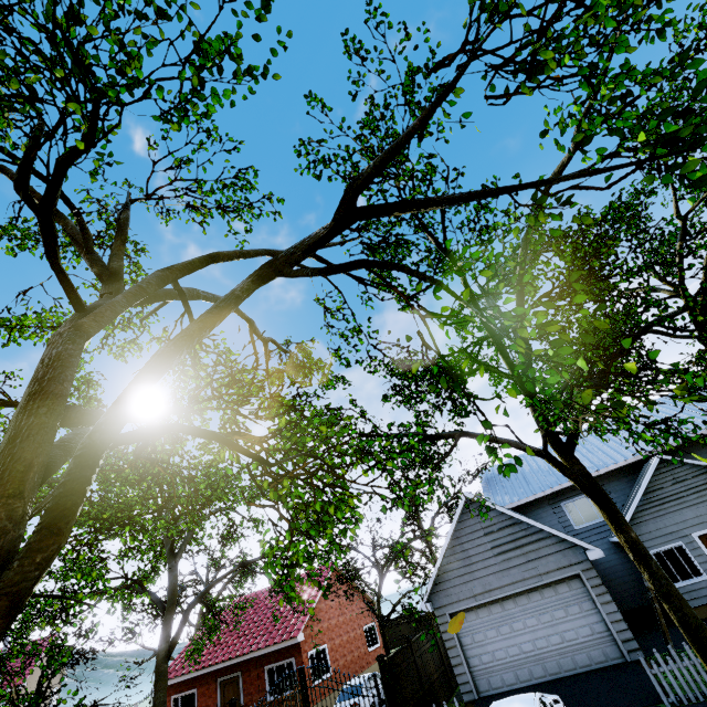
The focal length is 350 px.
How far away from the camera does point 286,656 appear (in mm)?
19062

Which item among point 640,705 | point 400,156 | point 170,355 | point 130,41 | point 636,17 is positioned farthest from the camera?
point 640,705

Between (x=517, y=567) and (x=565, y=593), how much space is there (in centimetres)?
159

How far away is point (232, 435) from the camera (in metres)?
4.77

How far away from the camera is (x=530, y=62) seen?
11.5 feet

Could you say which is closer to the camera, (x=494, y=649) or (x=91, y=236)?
(x=91, y=236)

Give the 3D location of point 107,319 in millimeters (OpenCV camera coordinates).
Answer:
(-3417, -468, 4914)

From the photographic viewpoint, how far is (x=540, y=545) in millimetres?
13195

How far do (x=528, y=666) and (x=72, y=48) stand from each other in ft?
61.5

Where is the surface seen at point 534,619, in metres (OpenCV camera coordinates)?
(6.39, 9.40, 12.51)

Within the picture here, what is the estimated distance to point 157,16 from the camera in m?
4.20

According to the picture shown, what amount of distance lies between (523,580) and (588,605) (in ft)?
6.62

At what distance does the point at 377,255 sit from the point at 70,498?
28.5 ft

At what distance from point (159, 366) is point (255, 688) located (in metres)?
24.0

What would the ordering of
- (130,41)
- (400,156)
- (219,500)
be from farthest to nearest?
(219,500) > (400,156) > (130,41)

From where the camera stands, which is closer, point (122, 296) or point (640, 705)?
point (122, 296)

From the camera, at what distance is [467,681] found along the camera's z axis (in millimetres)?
12508

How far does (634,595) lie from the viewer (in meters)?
17.1

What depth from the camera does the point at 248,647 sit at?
778 inches

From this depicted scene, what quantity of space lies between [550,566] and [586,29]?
15.1m

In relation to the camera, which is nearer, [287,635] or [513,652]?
[513,652]

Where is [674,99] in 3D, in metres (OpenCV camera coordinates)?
(9.26, -7.31, 10.20)

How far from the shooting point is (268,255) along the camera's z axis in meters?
7.85
